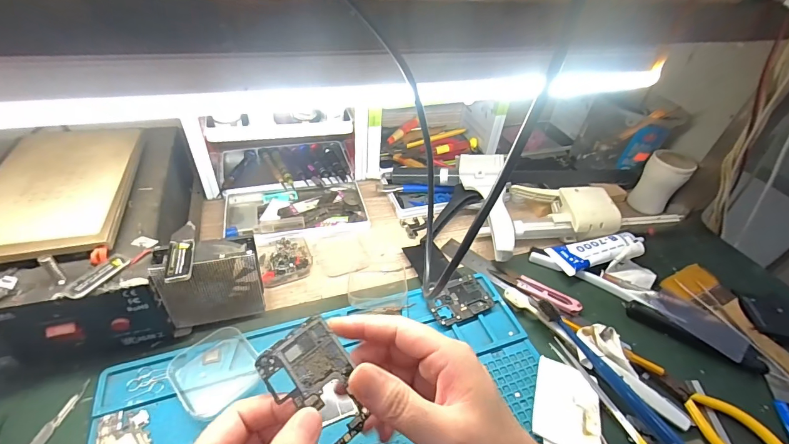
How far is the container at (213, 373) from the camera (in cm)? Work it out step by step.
Endpoints: (178, 398), (253, 347)
Actual size ≈ 7.8 cm
Size in the image = √((253 − 178)² + (398 − 347)²) = 91 px
Focal length ≈ 370 px
Depth = focal length × actual size / size in the image = 370 × 7.8 / 91 = 31.7 cm
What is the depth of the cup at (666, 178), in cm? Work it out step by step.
Endpoints: (680, 153), (636, 211)
Actual size ≈ 10.5 cm
Size in the image = √((680 − 636)² + (211 − 153)²) = 73 px
Depth = focal length × actual size / size in the image = 370 × 10.5 / 73 = 53.2 cm
